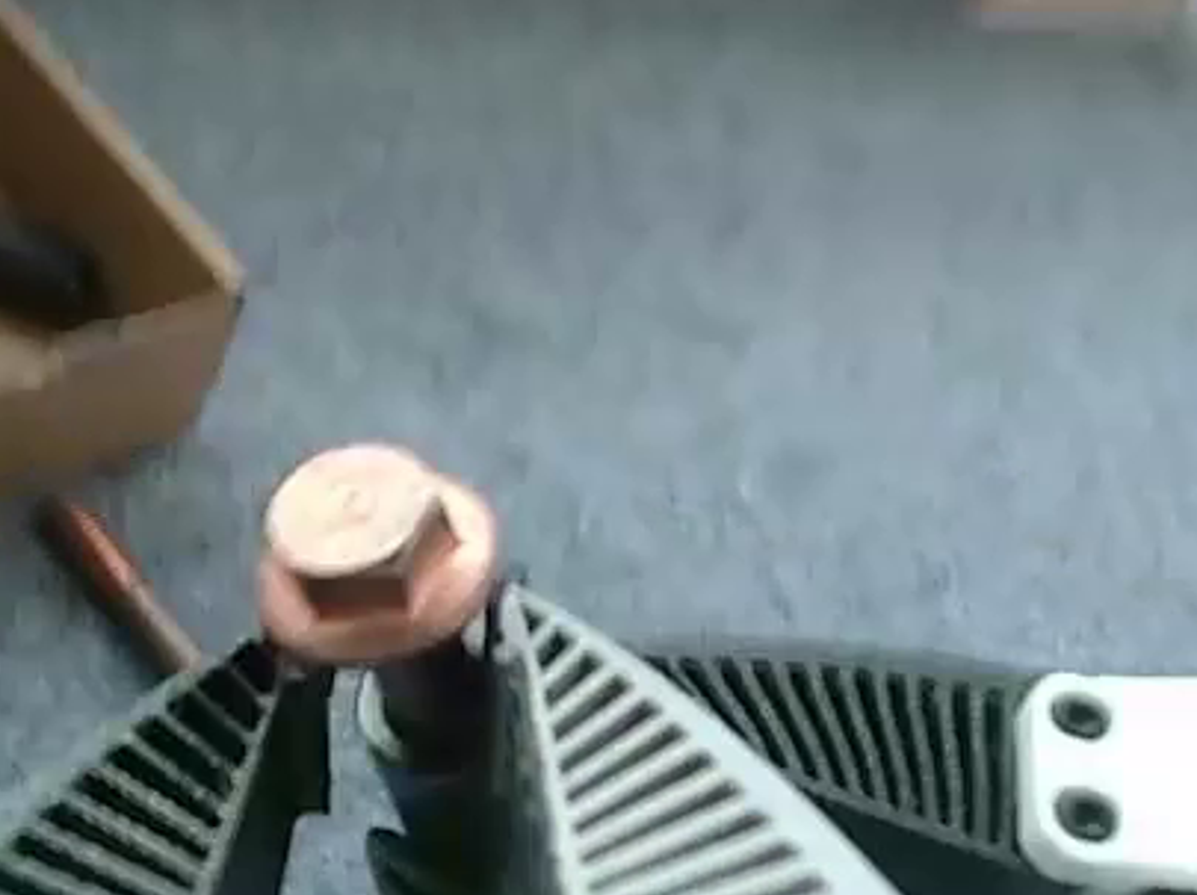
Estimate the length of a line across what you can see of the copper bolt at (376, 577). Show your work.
Actual size ≈ 1.9 cm
Opposite edges: (376, 444), (376, 663)
Size in the image = 663 - 444 = 219 px
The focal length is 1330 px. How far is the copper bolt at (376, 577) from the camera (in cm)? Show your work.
Depth = focal length * actual size / size in the image = 1330 * 1.9 / 219 = 11.5 cm
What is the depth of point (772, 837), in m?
0.092
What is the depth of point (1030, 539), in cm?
38.6
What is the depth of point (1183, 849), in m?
0.127
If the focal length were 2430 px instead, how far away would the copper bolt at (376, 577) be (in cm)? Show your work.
Depth = focal length * actual size / size in the image = 2430 * 1.9 / 219 = 21.1 cm
